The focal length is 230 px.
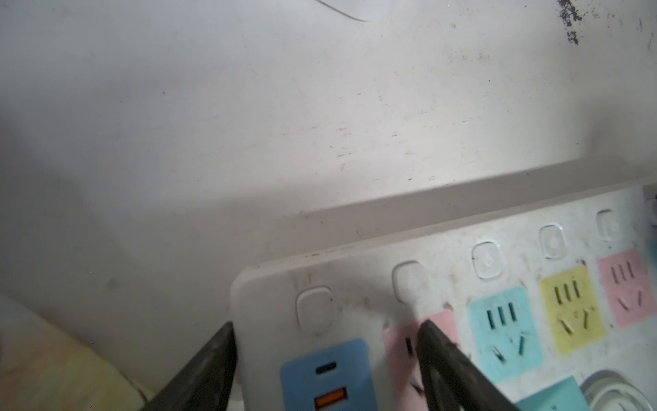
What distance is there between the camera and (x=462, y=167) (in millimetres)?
149

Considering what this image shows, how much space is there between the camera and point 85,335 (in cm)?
9.8

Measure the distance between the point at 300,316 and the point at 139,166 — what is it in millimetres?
101

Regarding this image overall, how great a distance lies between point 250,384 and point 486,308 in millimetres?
105

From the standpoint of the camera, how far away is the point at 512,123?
6.43 inches

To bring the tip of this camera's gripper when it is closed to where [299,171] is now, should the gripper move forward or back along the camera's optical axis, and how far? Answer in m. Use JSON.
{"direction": "forward", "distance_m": 0.032}

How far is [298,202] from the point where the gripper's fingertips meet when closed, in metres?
0.060

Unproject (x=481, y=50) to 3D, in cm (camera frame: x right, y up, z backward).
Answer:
(11.2, 10.1, -16.7)

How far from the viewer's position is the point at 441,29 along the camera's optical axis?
16.2 centimetres

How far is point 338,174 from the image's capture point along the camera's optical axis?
131 mm

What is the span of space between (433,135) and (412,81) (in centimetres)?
3.6

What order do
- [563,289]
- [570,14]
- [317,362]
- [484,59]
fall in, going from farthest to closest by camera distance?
[570,14] > [484,59] > [563,289] > [317,362]

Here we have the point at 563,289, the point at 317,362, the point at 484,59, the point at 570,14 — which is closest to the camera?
the point at 317,362

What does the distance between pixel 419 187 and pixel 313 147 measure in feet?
0.222

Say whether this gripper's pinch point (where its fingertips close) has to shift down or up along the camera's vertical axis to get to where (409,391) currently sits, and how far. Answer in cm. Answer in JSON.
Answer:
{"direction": "down", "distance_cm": 2.2}

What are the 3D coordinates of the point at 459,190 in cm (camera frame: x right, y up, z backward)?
(8.4, 0.6, -14.6)

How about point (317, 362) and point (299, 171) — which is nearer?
point (317, 362)

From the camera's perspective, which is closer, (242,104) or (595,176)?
(242,104)

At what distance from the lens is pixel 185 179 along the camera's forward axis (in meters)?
0.114

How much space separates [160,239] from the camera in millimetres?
109

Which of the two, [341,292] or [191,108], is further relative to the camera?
[191,108]

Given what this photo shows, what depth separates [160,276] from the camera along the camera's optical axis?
0.107 m

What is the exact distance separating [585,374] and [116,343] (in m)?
0.221

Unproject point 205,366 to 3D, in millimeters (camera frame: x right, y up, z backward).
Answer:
(-38, -48, -71)

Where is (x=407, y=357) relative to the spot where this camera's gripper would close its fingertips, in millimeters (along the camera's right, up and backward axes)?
(34, -10, -1)

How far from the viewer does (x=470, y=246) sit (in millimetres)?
109
